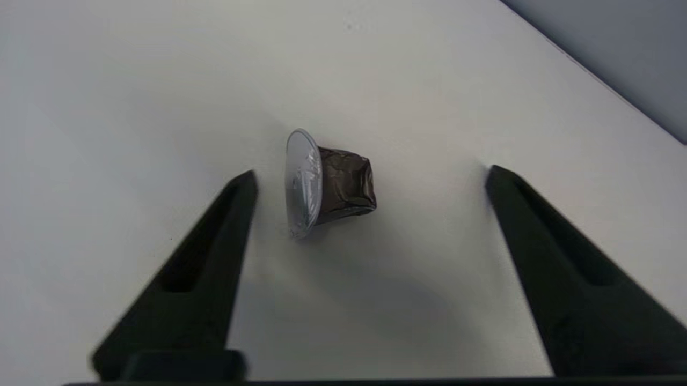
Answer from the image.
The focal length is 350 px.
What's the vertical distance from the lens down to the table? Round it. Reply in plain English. The camera is at 13 centimetres.
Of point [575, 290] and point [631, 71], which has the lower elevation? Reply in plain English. Point [631, 71] is lower.
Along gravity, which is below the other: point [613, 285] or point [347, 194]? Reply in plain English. Point [347, 194] is lower.
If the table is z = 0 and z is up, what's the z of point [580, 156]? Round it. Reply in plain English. Its height is 0 centimetres.
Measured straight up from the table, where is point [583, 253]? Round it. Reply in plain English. Its height is 4 centimetres.
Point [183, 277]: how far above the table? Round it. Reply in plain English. It's 5 centimetres up.
